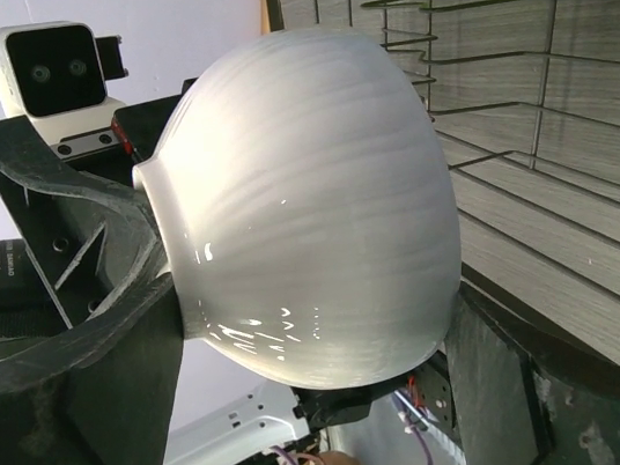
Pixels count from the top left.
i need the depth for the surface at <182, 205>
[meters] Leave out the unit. 0.12
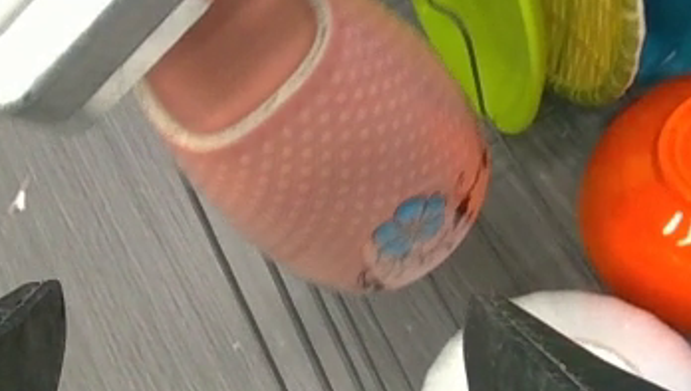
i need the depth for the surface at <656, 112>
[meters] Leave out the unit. 0.34
